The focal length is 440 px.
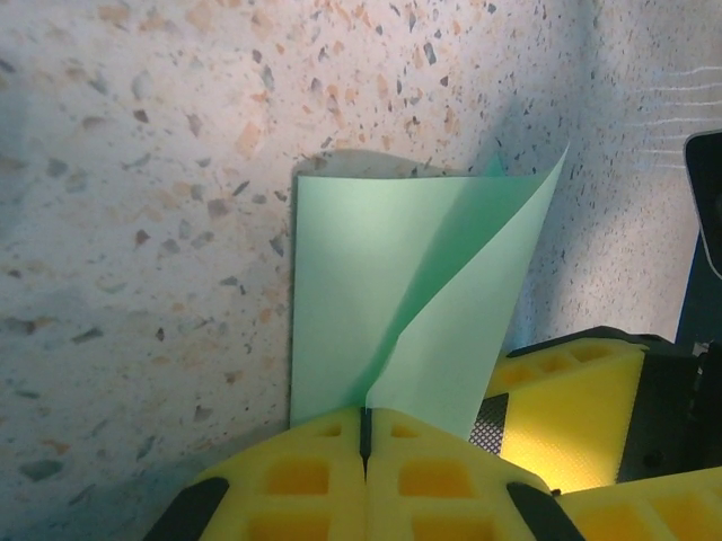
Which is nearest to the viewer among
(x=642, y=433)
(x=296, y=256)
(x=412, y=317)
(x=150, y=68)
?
(x=150, y=68)

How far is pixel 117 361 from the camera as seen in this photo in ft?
0.194

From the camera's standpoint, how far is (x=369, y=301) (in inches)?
3.63

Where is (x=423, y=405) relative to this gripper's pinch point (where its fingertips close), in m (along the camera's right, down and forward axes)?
(0.014, -0.002, 0.012)

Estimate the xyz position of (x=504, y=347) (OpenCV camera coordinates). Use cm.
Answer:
(4.9, 2.7, 15.1)

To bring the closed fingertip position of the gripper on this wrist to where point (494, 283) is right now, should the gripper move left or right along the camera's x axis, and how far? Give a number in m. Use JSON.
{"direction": "right", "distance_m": 0.033}

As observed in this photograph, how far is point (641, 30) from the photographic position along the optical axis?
0.194 meters

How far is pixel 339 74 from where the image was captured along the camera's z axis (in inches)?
3.04

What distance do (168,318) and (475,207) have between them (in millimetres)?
77

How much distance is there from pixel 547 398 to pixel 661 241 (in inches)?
10.48

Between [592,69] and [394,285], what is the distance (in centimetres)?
12.8

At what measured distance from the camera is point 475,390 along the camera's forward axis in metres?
0.117

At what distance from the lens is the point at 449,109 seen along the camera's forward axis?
0.336ft

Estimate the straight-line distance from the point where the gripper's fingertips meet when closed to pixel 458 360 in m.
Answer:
0.031

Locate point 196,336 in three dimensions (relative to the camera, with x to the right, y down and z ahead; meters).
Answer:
(-0.025, 0.010, 0.067)

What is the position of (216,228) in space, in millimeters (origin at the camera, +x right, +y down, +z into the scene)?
(-22, -6, 66)

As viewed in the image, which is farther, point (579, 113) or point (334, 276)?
point (579, 113)

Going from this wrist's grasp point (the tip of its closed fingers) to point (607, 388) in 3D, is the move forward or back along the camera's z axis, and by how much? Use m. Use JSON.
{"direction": "forward", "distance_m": 0.030}

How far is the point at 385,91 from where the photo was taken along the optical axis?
86 mm

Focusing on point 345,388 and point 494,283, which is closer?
point 345,388

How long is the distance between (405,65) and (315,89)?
0.082 ft

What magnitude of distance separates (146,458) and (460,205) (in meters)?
0.083

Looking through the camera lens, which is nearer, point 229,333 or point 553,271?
point 229,333

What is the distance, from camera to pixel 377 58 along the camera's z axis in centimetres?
8.3

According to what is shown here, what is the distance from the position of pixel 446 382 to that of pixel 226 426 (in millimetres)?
56

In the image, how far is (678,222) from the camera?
1.170 feet

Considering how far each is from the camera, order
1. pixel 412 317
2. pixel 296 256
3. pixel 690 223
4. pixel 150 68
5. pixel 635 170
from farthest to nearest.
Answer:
pixel 690 223
pixel 635 170
pixel 412 317
pixel 296 256
pixel 150 68
